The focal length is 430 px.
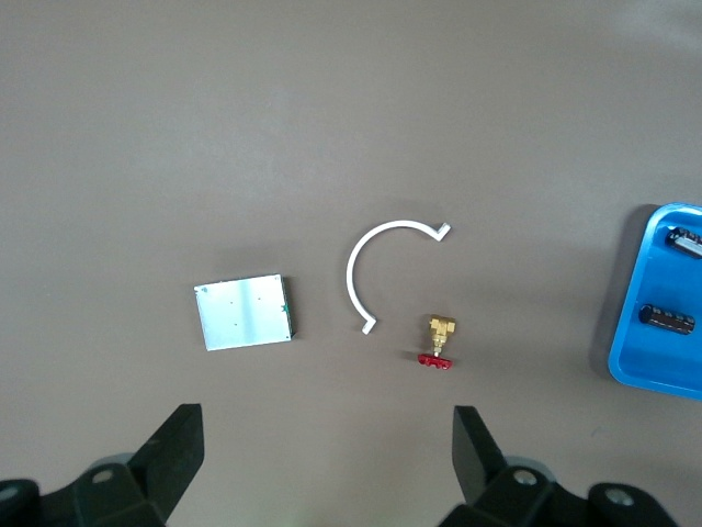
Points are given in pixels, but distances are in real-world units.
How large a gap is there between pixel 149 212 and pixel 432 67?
470 millimetres

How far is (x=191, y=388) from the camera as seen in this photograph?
679 millimetres

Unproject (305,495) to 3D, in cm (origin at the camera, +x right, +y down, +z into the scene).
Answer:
(-8.0, 37.2, 69.1)

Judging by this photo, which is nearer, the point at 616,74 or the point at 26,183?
the point at 616,74

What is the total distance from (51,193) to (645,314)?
0.91m

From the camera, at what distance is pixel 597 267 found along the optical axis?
61.9 centimetres

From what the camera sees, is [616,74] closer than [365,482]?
Yes

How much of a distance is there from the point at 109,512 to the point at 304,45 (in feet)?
2.08

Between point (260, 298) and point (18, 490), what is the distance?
0.52 metres

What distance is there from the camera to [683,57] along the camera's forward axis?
1.895 ft

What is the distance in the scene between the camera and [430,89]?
1.975 feet

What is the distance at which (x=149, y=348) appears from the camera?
67.4 cm

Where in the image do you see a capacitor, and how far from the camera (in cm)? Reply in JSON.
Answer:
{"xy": [667, 318], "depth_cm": 59.8}

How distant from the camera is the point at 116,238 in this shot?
655 mm

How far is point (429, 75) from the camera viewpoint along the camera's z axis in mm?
600

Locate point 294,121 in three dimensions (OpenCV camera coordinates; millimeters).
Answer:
(-87, -214, 618)

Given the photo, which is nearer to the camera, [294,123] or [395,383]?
[294,123]

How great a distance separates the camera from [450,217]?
0.62 meters
